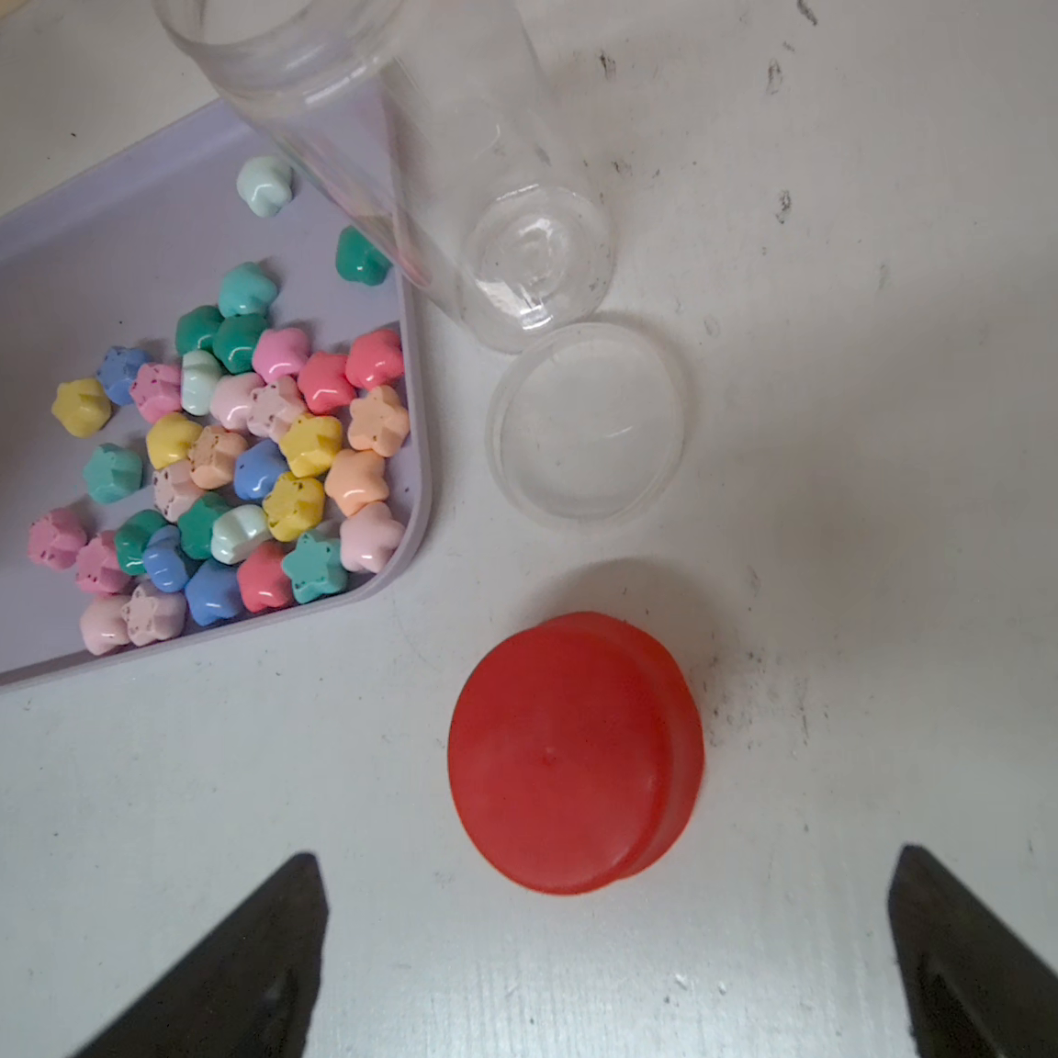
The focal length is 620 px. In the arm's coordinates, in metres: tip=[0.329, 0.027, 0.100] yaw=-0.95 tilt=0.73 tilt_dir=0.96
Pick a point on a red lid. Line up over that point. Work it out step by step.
Red lid: at (573, 732)
Going straight down, the gripper lands at: (669, 811)
Offset right in the image ≈ -0.025 m
Offset up in the image ≈ 0.018 m
Image right, in the arm's axes = (cos(yaw), sin(yaw)) = (cos(-0.95), sin(-0.95)) = (0.582, -0.813)
Image up, in the arm's axes = (-sin(yaw), cos(yaw)) = (0.813, 0.582)
Move = offset right × image right + offset up × image up = -0.025 × (0.582, -0.813) + 0.018 × (0.813, 0.582) = (0.000, 0.031) m
Goal = tip + move = (0.329, 0.027) + (0.000, 0.031) = (0.329, 0.058) m
Distance to move = √(0.000² + 0.031²) = 0.031 m
Lined up to begin with (within 0.02 m)? 0.031 ≥ 0.02, so no
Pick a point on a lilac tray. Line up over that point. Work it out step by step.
Lilac tray: at (84, 277)
Going straight down, the gripper lands at: (669, 811)
Offset right in the image ≈ -0.288 m
Offset up in the image ≈ 0.209 m
Image right, in the arm's axes = (cos(yaw), sin(yaw)) = (cos(-0.95), sin(-0.95)) = (0.582, -0.813)
Image up, in the arm's axes = (-sin(yaw), cos(yaw)) = (0.813, 0.582)
Move = offset right × image right + offset up × image up = -0.288 × (0.582, -0.813) + 0.209 × (0.813, 0.582) = (0.002, 0.356) m
Goal = tip + move = (0.329, 0.027) + (0.002, 0.356) = (0.331, 0.383) m
Distance to move = √(0.002² + 0.356²) = 0.356 m
Lined up to begin with (within 0.02 m)? 0.356 ≥ 0.02, so no
